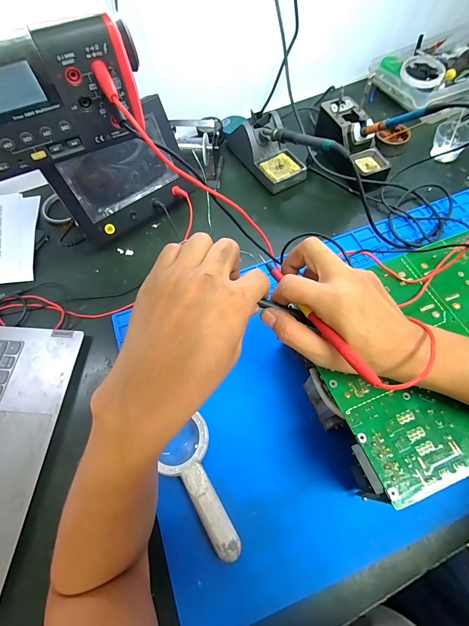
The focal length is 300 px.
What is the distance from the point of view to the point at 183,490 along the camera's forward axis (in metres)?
0.35

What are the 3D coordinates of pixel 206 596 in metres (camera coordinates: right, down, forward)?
(-0.029, 0.293, 0.311)

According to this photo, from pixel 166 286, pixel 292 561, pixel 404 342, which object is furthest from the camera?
pixel 292 561

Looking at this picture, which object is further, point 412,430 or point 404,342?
point 412,430

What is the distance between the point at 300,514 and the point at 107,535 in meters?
0.22

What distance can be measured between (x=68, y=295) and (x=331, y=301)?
0.42 meters

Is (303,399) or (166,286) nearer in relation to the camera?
(166,286)

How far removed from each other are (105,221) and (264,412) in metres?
0.38

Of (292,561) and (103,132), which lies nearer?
(103,132)

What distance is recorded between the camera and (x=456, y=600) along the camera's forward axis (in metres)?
0.41

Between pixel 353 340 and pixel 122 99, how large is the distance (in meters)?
0.27

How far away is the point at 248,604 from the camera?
30.6cm

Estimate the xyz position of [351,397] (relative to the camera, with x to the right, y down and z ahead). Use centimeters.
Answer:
(11.1, 8.0, 28.5)

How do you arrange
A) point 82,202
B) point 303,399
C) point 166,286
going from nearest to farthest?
point 166,286, point 303,399, point 82,202

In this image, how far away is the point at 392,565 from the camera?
32.0 centimetres

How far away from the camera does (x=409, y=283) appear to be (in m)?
0.34

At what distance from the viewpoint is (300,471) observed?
36.4 cm

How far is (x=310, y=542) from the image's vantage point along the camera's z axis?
330 millimetres

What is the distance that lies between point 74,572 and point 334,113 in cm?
73.7

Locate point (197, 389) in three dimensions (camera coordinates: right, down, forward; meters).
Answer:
(-0.022, 0.046, 0.181)

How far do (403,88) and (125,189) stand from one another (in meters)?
0.63

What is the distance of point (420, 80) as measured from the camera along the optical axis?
2.145 ft

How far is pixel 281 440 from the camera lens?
1.247 feet
